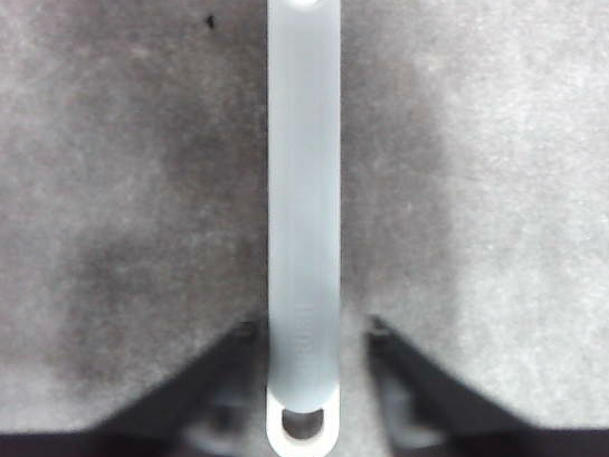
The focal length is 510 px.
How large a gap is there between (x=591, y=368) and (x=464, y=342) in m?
0.044

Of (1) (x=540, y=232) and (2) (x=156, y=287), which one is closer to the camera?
(2) (x=156, y=287)

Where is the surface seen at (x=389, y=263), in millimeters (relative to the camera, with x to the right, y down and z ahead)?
(25, 10, 147)

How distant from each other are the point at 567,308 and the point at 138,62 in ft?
0.478

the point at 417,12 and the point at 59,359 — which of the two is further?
the point at 417,12

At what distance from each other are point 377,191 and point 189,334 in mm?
66

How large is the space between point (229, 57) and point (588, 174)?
118 millimetres

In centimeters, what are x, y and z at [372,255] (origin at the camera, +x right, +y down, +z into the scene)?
(2.0, 0.8, 14.7)

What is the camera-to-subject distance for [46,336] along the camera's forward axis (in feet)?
0.418

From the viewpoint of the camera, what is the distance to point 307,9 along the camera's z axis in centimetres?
12.8

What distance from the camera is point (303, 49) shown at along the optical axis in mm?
128

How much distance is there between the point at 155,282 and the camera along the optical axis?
134 mm

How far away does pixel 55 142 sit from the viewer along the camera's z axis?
13.2 cm

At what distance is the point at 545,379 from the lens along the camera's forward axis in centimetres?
15.4

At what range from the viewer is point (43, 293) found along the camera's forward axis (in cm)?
12.8

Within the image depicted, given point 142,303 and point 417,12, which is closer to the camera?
point 142,303

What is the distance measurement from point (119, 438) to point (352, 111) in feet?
0.368

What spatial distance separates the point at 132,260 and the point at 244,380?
0.146ft

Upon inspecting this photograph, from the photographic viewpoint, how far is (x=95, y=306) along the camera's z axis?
0.427 feet

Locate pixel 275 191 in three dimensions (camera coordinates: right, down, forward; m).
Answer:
(-0.007, -0.009, 0.128)

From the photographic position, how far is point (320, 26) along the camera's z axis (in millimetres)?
129
